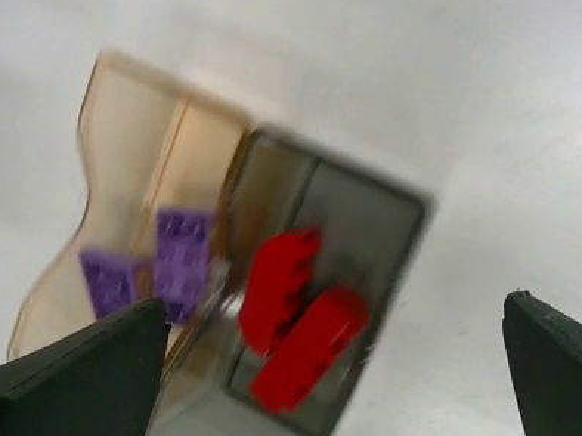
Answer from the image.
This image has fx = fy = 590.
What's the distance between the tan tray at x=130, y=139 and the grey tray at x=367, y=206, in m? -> It's about 0.138 metres.
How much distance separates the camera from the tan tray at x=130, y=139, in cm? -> I'd say 33.2 centimetres.
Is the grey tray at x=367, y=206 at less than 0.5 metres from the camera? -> yes
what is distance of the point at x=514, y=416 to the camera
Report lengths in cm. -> Roughly 27.3 centimetres.
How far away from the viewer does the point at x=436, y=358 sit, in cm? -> I'd estimate 28.4 centimetres.
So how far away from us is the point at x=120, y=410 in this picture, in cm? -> 12.4 centimetres or so.
